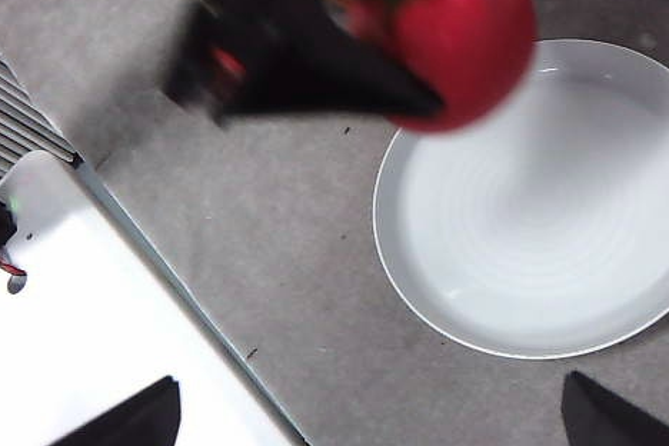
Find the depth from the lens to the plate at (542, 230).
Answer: Approx. 0.35 metres
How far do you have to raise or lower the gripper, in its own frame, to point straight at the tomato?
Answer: Up: 0.06 metres
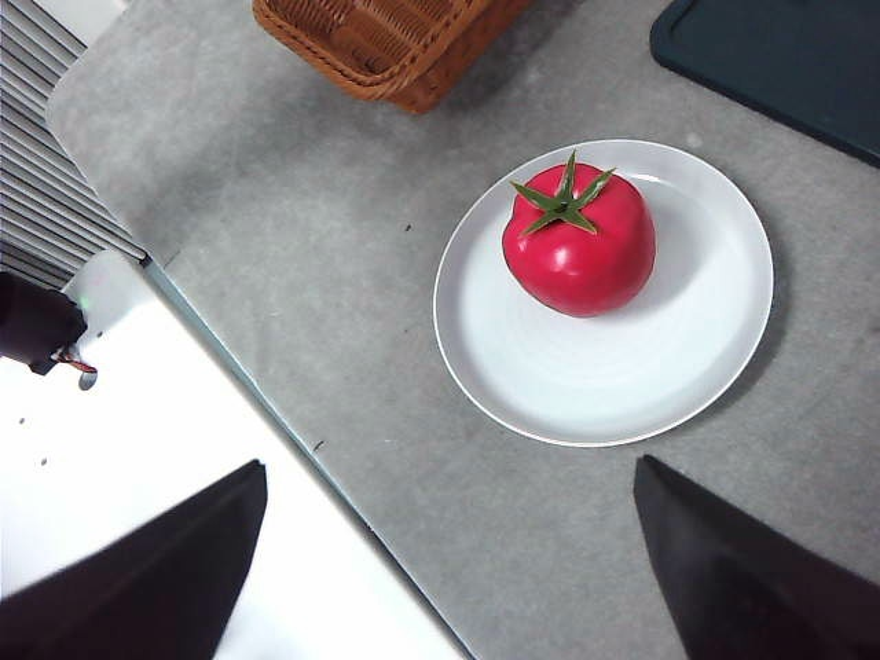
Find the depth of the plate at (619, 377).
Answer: Approx. 0.34 metres
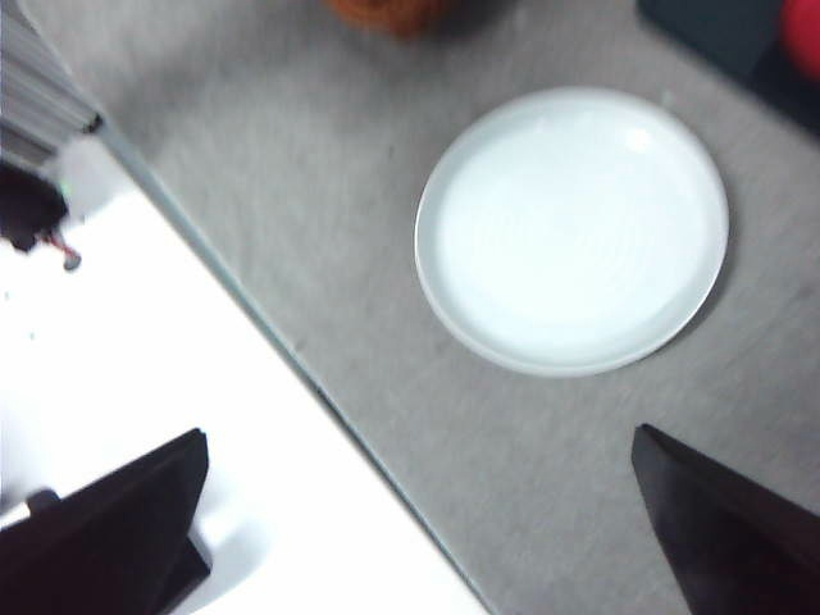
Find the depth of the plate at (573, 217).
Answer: Approx. 0.37 metres
